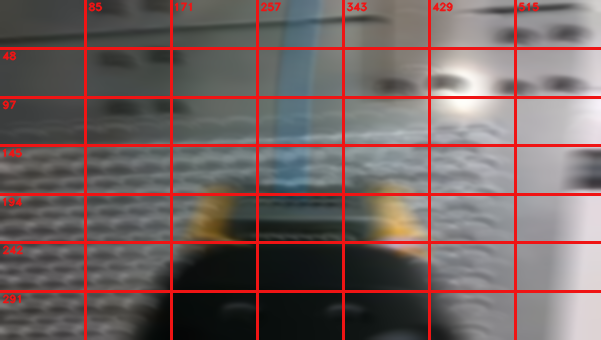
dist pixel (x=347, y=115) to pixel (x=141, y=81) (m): 0.132
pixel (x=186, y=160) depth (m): 0.283
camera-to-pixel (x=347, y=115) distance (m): 0.272
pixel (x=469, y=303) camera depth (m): 0.303
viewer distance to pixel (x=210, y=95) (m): 0.271
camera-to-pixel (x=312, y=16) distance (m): 0.258
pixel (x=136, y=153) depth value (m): 0.281
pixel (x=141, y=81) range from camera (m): 0.270
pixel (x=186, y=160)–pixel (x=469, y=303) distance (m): 0.221
